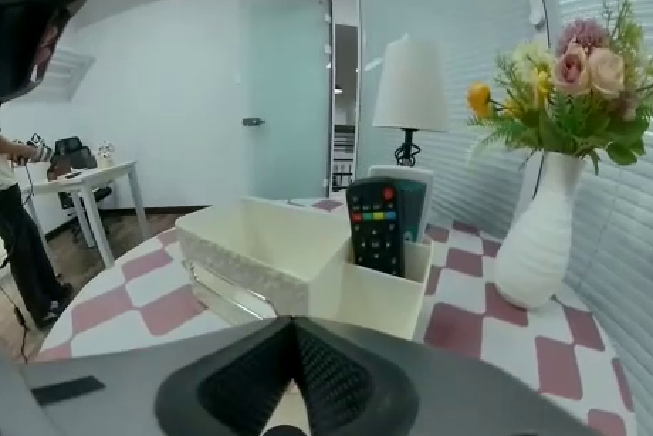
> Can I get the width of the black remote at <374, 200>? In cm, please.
4.3 cm.
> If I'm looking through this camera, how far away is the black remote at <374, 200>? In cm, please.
17.2 cm.
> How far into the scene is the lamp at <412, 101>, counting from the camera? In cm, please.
33.8 cm.
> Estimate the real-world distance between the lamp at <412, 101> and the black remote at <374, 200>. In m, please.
0.292 m.
